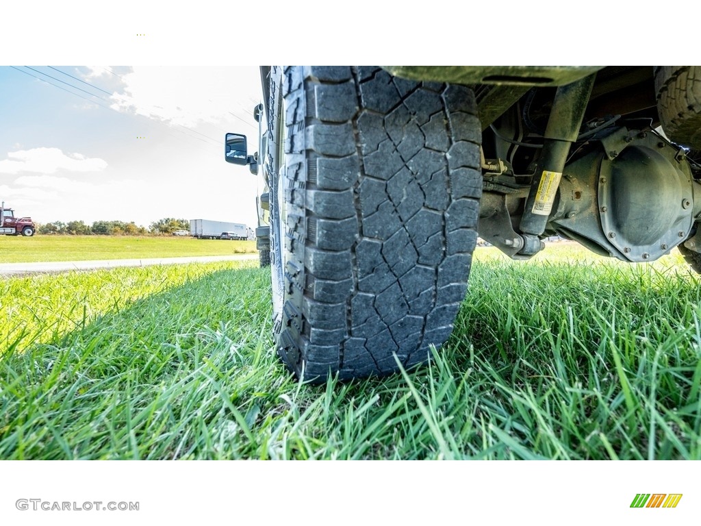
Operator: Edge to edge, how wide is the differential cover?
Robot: 30.5 centimeters
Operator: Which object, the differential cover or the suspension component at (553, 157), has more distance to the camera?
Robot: The differential cover
